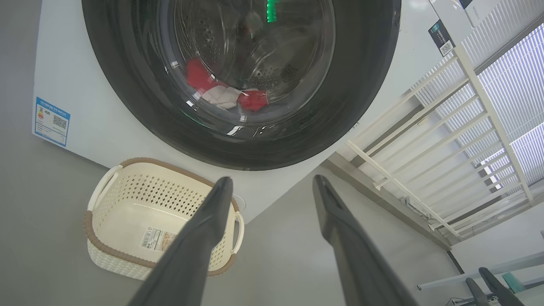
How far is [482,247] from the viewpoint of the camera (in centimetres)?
214.6

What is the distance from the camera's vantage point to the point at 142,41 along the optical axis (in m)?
0.33

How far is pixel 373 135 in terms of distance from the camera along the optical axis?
65.70 inches

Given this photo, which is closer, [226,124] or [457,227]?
[226,124]

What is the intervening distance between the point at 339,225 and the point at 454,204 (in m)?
2.79

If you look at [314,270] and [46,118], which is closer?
[46,118]

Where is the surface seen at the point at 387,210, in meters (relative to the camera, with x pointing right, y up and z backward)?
(1.018, -0.411, -1.836)

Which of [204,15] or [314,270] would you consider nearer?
[204,15]

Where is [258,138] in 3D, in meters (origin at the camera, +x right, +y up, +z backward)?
(-0.031, 0.055, -0.439)

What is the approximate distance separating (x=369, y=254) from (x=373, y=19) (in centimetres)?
36.3

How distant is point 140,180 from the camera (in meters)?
0.50

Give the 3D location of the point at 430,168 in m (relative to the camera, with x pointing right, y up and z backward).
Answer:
(1.359, -0.035, -1.762)

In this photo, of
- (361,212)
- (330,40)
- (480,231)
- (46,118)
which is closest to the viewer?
(330,40)

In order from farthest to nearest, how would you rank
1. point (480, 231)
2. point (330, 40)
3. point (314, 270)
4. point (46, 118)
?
point (480, 231), point (314, 270), point (46, 118), point (330, 40)

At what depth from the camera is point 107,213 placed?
1.514ft

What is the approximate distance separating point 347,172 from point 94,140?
156.1 centimetres

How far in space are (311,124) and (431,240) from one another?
2513 mm

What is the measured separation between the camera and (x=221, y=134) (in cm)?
43.1

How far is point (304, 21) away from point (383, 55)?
0.16m

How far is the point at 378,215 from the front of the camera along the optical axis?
163.9 centimetres

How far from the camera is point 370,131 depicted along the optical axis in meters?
1.63

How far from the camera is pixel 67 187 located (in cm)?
45.2

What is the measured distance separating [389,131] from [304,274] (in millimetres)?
1371
